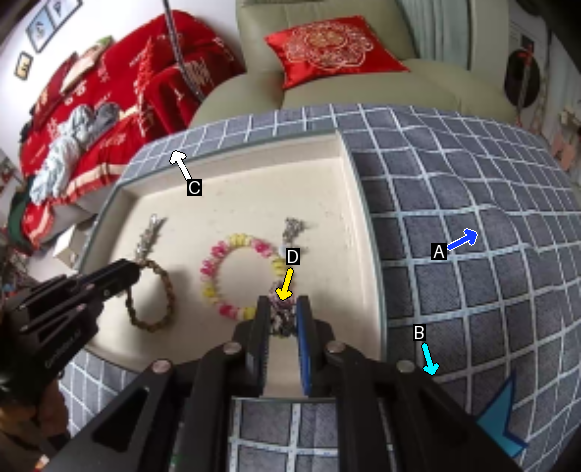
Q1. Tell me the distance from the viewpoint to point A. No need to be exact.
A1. I'd say 15cm.

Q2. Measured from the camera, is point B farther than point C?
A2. no

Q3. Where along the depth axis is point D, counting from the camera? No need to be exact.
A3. Maybe 13cm.

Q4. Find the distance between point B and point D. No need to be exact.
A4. Estimated: 11cm.

